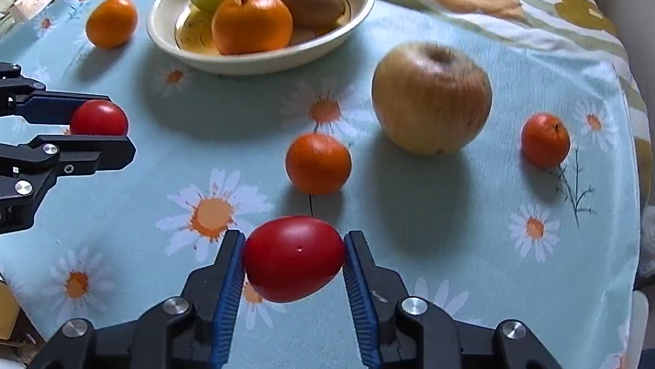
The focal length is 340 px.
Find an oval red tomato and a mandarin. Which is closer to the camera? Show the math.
Oval red tomato: pixel (293, 259), depth: about 10.0 cm
Mandarin: pixel (318, 163), depth: about 17.6 cm
Comparison: 10.0 < 17.6
Answer: oval red tomato
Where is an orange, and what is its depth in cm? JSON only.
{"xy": [112, 21], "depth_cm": 27.2}
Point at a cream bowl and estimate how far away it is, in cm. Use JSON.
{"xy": [360, 10], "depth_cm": 24.7}
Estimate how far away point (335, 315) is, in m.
0.159
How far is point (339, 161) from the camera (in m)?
0.177
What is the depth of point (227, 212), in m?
0.196
